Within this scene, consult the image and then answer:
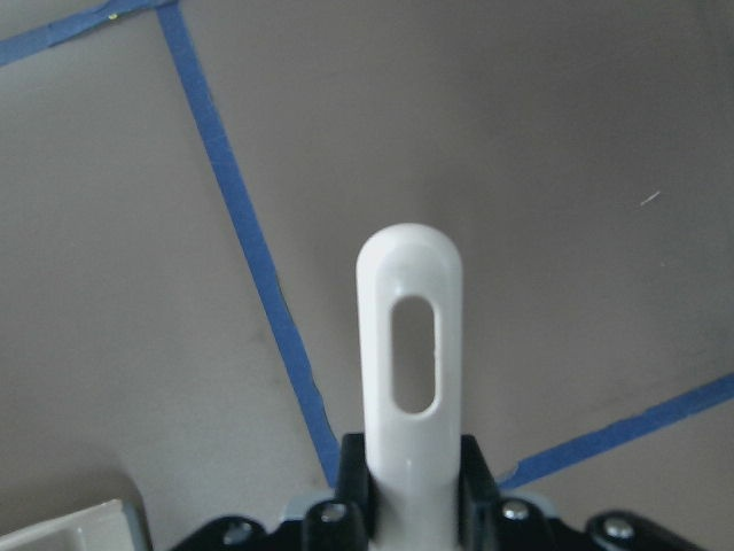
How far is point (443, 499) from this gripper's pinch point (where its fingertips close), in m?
0.026

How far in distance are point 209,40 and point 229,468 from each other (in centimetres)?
17.7

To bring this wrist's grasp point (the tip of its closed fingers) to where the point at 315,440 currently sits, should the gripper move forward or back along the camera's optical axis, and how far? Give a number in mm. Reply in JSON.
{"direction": "forward", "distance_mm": 59}

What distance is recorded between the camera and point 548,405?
8.77 inches

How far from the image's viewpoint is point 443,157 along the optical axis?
223 mm

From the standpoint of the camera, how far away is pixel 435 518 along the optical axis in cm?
13.5

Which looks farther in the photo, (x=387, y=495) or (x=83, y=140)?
(x=83, y=140)

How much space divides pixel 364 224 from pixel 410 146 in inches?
1.50

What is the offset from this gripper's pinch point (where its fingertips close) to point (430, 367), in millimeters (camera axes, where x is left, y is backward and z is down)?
(-14, -60, -20)

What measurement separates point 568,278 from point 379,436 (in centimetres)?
12.8

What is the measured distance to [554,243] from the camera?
0.736 feet

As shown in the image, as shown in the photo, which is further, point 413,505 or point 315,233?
point 315,233

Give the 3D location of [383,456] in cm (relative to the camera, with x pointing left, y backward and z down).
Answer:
(-0.4, -13.4, 4.5)

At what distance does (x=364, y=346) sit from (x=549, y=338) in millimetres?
119

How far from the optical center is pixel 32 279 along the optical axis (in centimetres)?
21.6

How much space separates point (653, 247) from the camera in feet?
0.741

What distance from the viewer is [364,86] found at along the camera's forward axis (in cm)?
22.3

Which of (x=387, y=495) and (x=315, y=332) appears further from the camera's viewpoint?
(x=315, y=332)

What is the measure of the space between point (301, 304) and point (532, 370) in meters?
0.100

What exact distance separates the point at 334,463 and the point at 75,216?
0.147 m

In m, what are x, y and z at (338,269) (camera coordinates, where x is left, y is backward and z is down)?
(0.012, -0.221, -0.003)

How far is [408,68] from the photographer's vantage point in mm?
224

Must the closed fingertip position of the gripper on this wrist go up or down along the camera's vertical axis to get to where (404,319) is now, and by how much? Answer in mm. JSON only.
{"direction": "up", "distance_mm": 40}

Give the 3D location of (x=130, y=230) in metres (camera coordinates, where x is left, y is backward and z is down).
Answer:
(0.098, -0.218, -0.019)

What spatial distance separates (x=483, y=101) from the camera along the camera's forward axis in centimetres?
22.4
